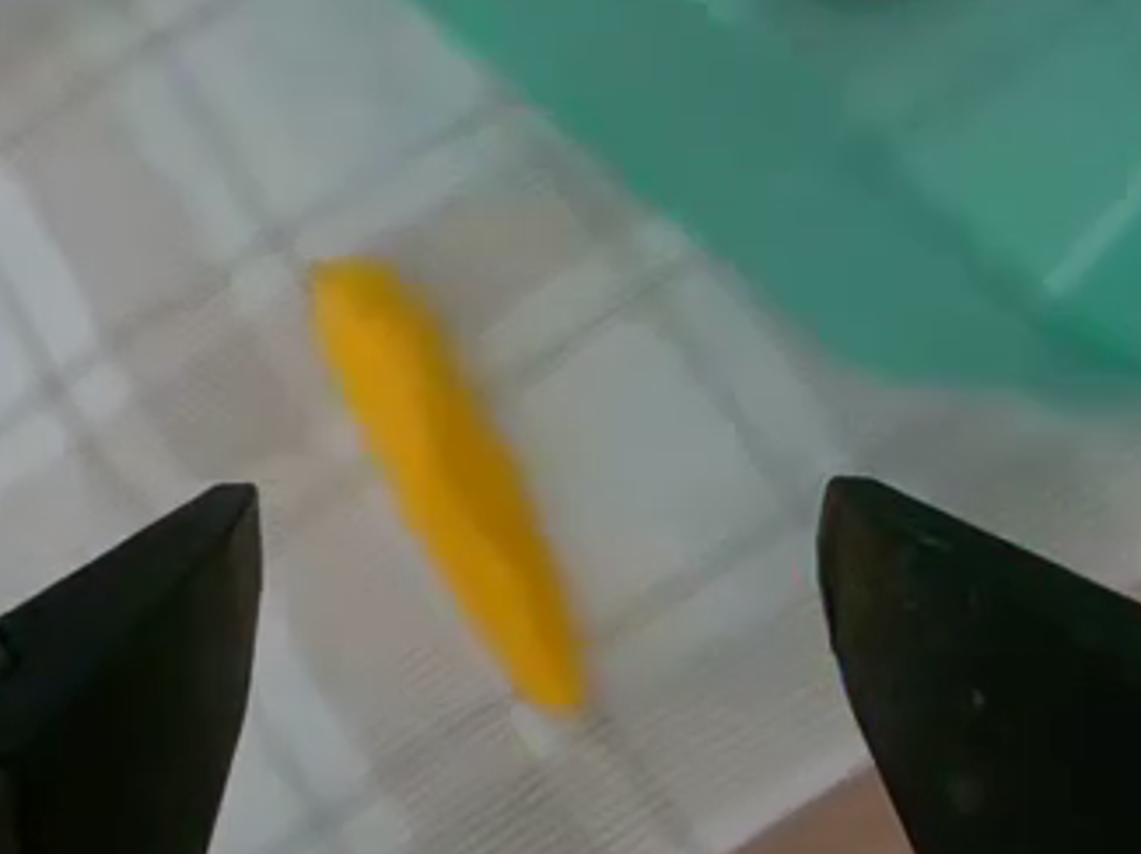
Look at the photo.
The slim yellow-orange carrot — real length?
(A) 0.8 inches
(B) 1.5 inches
(C) 2.7 inches
Answer:
(C)
The slim yellow-orange carrot width?
Answer:
0.7 inches.
how far away is the slim yellow-orange carrot from the camera in this shot
(A) 5.8 inches
(B) 8.2 inches
Answer:
(A)
